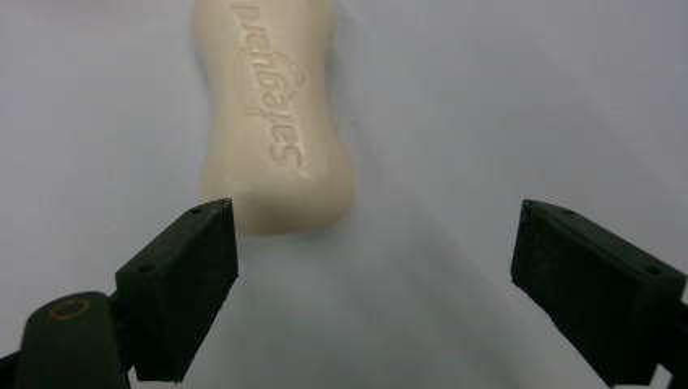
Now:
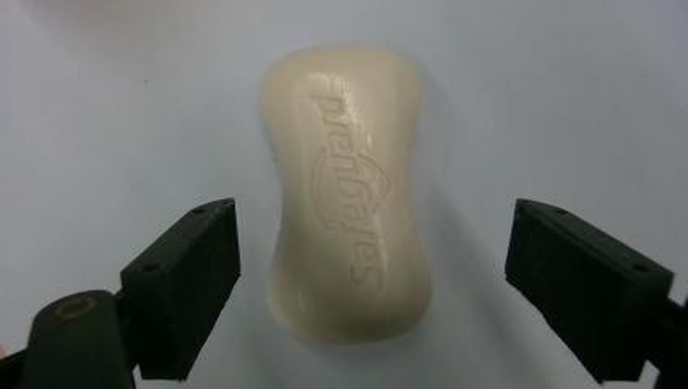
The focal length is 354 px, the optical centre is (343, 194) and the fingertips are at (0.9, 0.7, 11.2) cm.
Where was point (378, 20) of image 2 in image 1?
out of view
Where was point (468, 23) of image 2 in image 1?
out of view
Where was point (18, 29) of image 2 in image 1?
out of view
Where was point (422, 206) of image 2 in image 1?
[347, 125]
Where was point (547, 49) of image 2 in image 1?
out of view
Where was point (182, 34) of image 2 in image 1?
out of view
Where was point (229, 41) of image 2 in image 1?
out of view
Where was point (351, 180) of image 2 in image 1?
[269, 73]
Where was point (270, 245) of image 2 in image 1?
[201, 146]
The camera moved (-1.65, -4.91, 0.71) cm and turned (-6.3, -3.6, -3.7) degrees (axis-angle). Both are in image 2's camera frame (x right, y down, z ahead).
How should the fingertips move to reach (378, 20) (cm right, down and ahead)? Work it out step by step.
In image 1: out of view, so can't triangulate
Depth by eye ~ 13.6 cm
Right of the camera = (x - centre x) * depth / focal length = (378 - 343) * 13.6 / 354 = 1.3 cm
Down from the camera = (y - centre y) * depth / focal length = (20 - 194) * 13.6 / 354 = -6.7 cm
From the fingertips = (right, down, depth) - fingertips = (1.3, -6.7, 13.6) - (0.9, 0.7, 11.2) = (0.4, -7.4, 2.4) cm
Between the fingers? no
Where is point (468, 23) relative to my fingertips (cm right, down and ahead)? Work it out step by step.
In image 1: out of view, so can't triangulate
Depth by eye ~ 13.7 cm
Right of the camera = (x - centre x) * depth / focal length = (468 - 343) * 13.7 / 354 = 4.8 cm
Down from the camera = (y - centre y) * depth / focal length = (23 - 194) * 13.7 / 354 = -6.6 cm
From the fingertips = (right, down, depth) - fingertips = (4.8, -6.6, 13.7) - (0.9, 0.7, 11.2) = (3.9, -7.3, 2.5) cm
Between the fingers? no
